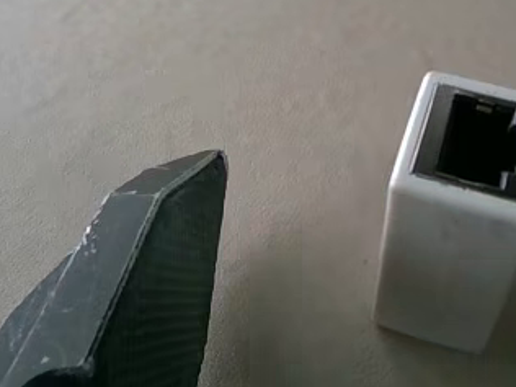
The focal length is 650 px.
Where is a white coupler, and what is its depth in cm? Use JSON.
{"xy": [467, 208], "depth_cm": 7.7}
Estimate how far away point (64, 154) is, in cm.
12.0
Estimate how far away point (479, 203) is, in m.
0.077
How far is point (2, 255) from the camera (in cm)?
10.5
